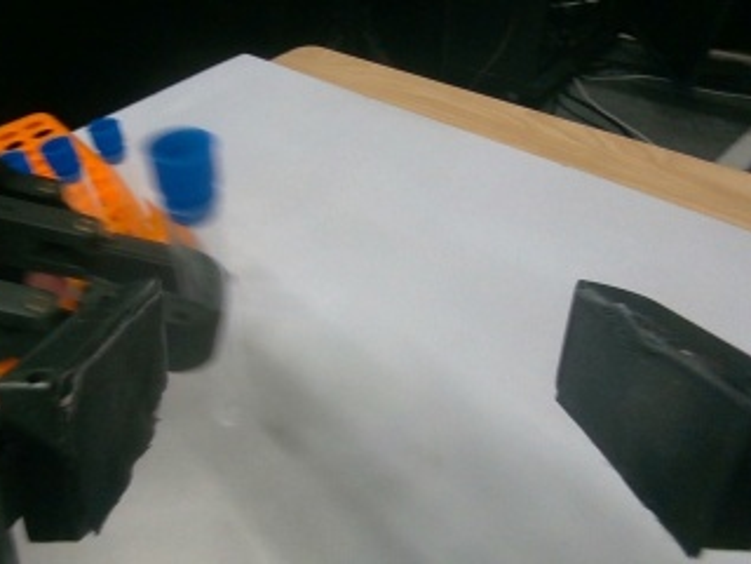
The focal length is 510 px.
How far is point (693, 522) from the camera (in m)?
0.065
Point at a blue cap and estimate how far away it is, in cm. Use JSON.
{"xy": [179, 151], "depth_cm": 12.0}
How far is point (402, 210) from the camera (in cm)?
36.2
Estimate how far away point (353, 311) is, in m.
0.301
